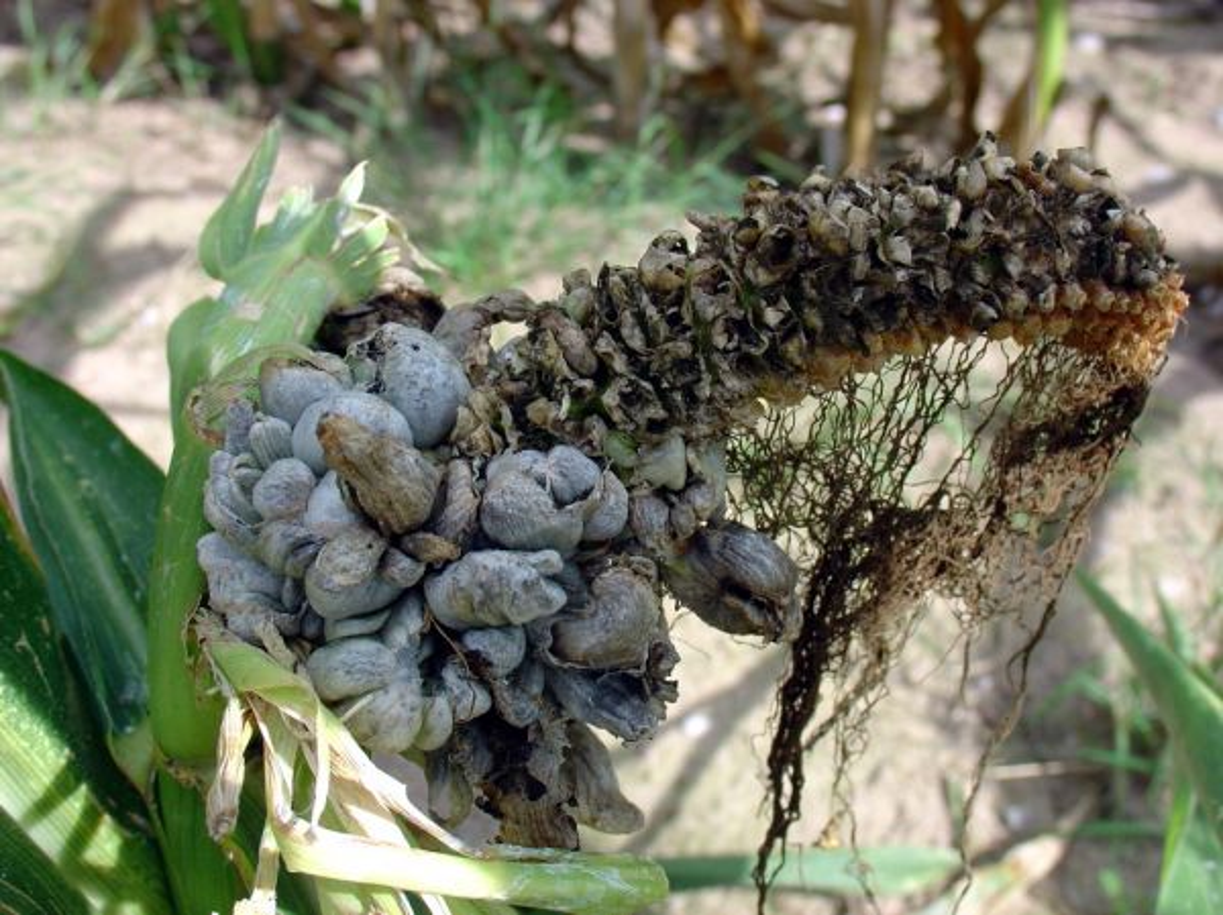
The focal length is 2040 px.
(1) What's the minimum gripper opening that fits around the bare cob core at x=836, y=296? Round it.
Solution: 4 cm
